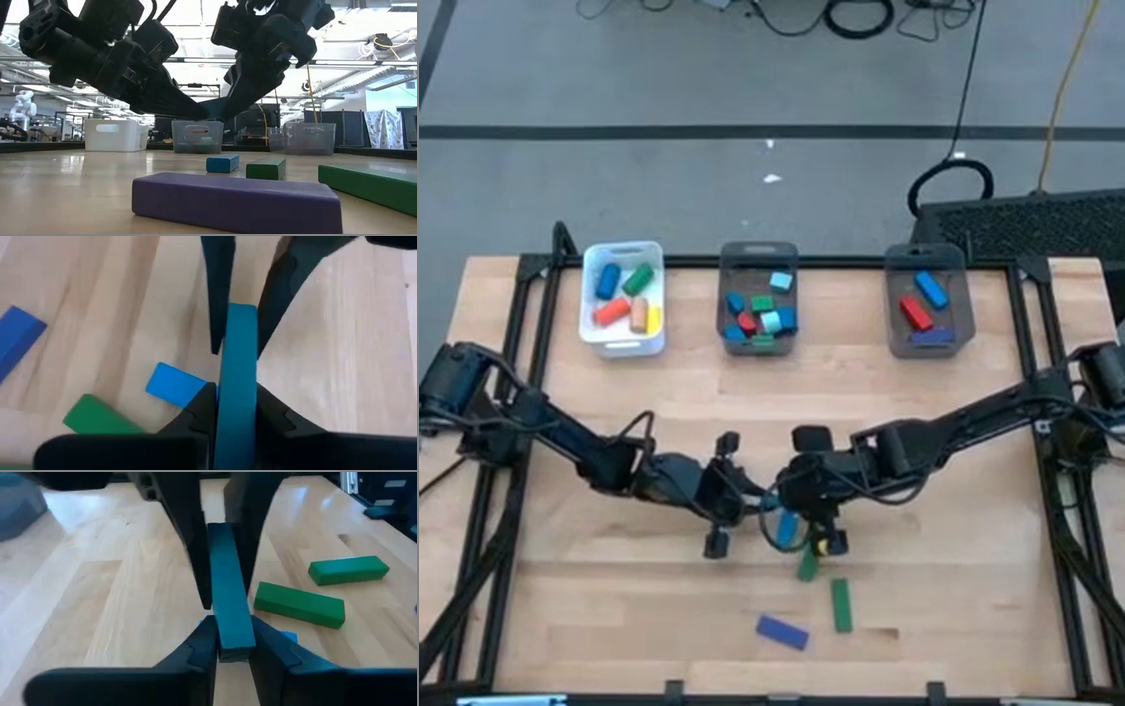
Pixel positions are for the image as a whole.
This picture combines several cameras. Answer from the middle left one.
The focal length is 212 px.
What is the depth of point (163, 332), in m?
0.178
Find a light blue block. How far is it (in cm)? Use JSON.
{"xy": [173, 385], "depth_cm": 15.3}
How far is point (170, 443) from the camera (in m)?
0.035
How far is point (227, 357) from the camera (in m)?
0.087
